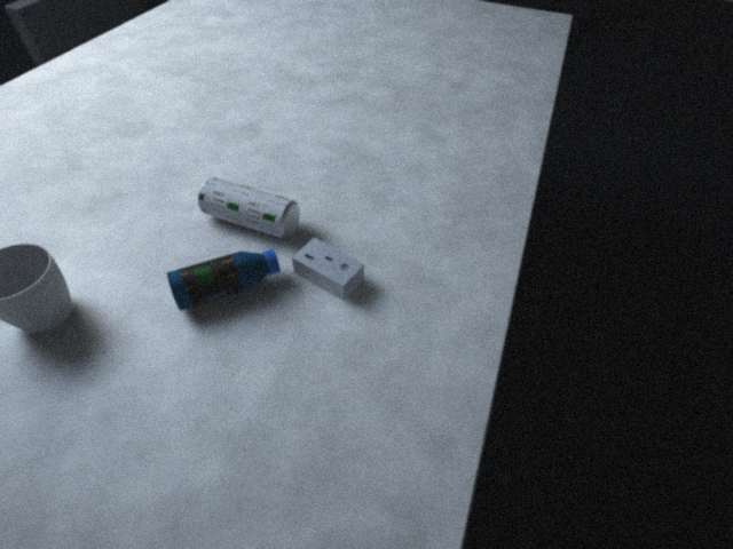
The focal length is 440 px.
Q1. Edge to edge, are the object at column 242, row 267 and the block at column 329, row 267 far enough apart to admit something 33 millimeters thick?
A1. no

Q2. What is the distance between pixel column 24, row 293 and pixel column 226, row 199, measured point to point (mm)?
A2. 245 millimeters

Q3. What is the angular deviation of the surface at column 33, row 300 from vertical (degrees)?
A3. 4°

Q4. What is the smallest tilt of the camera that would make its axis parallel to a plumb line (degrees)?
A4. 41°

